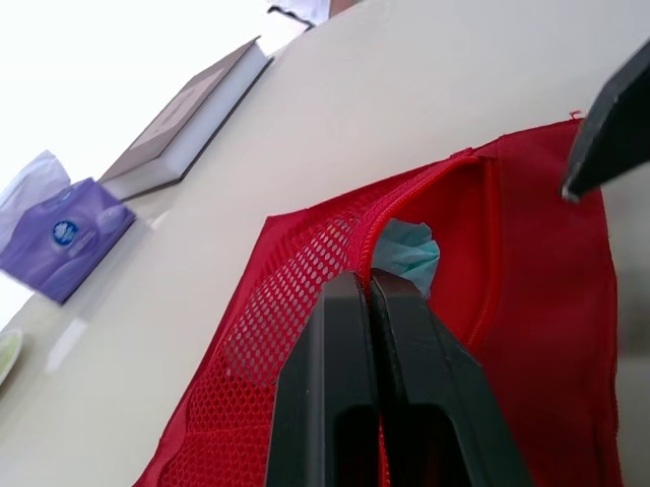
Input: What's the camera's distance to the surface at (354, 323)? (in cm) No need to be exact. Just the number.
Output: 7
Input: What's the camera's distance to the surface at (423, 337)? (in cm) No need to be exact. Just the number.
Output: 7
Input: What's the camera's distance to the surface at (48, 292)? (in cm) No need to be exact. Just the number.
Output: 38
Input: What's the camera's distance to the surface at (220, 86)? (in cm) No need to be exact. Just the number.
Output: 50
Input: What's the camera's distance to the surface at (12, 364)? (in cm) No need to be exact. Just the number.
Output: 33
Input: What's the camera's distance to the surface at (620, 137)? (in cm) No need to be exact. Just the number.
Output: 10
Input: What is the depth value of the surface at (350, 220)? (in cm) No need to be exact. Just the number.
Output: 15
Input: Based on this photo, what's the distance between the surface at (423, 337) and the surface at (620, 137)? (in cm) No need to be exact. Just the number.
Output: 8
